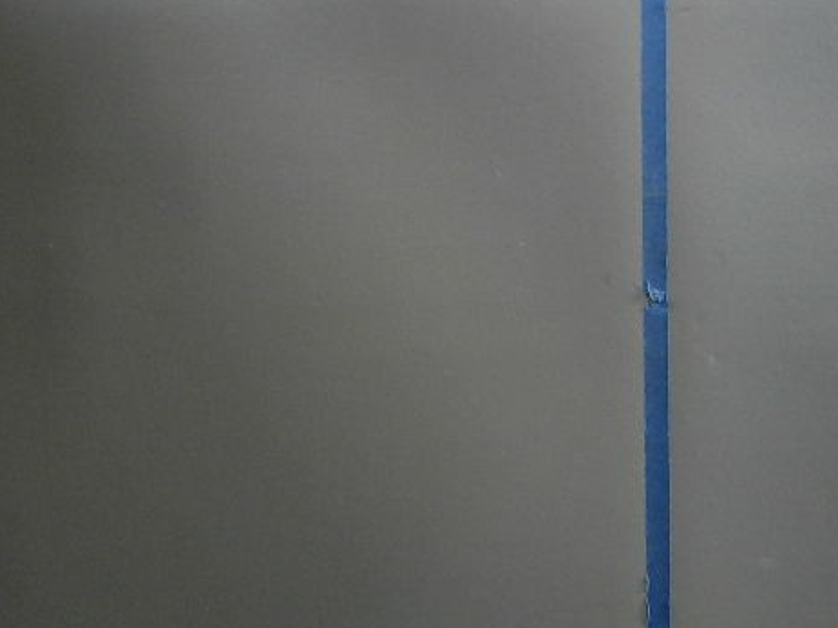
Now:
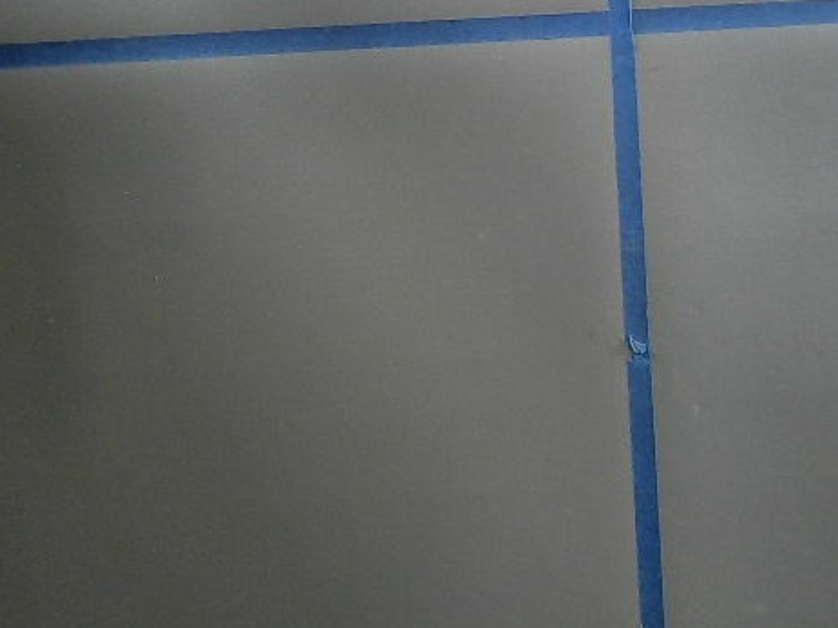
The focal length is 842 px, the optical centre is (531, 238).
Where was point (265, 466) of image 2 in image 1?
[269, 402]
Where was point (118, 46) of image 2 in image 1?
out of view
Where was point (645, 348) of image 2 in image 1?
[663, 296]
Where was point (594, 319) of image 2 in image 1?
[612, 265]
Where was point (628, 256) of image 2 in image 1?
[650, 201]
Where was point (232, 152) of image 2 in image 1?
[243, 78]
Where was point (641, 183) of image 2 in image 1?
[666, 127]
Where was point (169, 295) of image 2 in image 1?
[174, 224]
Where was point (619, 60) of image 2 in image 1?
out of view
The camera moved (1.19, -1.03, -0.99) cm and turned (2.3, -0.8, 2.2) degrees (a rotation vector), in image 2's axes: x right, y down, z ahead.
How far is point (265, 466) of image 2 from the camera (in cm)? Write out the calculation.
In image 1: (269, 402)
Lens distortion: small
Corrected for the turn = (269, 402) rotated by (-2.3, 0.8, -2.2) degrees = (287, 446)
Disparity in x = 287 - 265 = 22 px
Pixels from centre = 287 - 531 = -244 px
Depth = (focal length * move right - pixels from centre * move ahead) / disparity = (842 * 1.19 - (-244) * (-0.99)) / 22 = (1001.98 - 241.56) / 22 = 760.42 / 22 = 34.6 cm
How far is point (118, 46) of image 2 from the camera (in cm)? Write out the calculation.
In image 1: out of view, so can't triangulate
Depth by eye: about 34.6 cm
